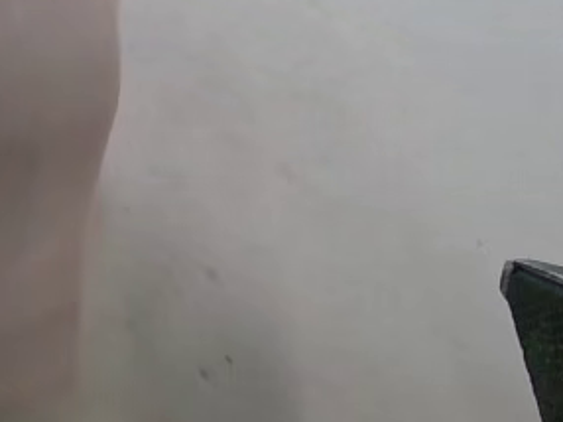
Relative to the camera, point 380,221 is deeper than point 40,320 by nine centimetres.
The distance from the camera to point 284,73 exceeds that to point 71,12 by thirteen centimetres.
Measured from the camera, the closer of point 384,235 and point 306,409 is point 306,409.
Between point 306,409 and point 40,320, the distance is six centimetres.
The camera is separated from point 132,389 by thirteen centimetres.
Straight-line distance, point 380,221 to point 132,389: seven centimetres.
